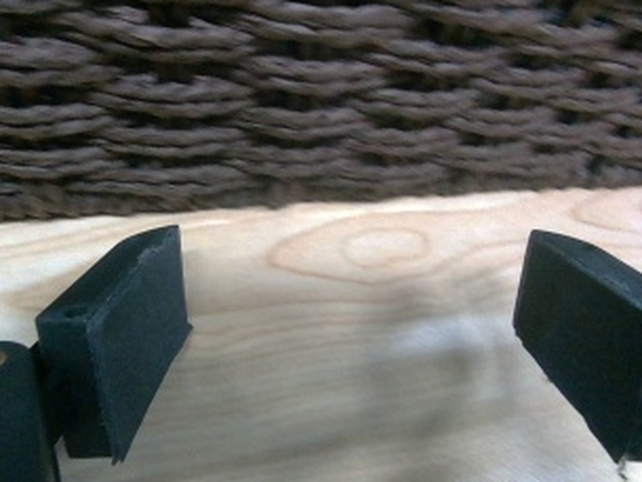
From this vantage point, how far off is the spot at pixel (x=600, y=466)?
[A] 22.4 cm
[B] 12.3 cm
[B]
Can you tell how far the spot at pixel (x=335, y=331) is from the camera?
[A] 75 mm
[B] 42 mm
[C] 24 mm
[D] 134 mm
[D]
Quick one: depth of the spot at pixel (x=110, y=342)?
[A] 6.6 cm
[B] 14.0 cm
[A]
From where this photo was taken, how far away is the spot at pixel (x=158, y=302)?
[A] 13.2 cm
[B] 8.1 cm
[B]
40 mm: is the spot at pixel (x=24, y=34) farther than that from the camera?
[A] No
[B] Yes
[B]
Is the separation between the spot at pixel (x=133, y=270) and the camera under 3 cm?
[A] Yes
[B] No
[B]
